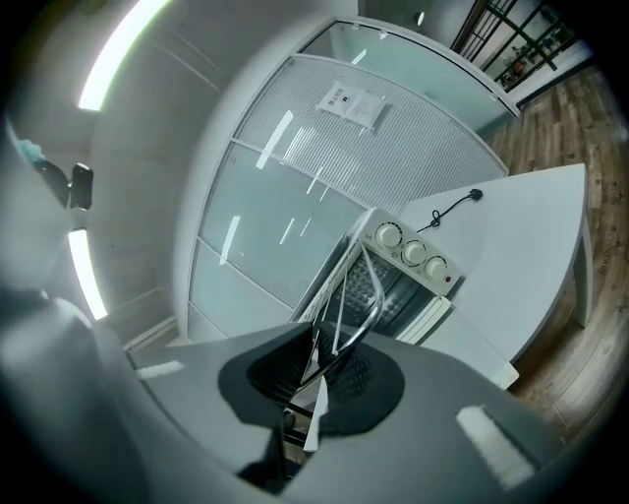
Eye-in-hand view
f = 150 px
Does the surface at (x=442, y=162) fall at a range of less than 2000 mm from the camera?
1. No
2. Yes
2.

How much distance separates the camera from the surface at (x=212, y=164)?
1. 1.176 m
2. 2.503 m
1.

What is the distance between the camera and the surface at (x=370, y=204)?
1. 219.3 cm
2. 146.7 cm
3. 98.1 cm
3.

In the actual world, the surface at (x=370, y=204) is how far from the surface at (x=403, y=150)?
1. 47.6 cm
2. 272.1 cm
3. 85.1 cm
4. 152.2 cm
1.

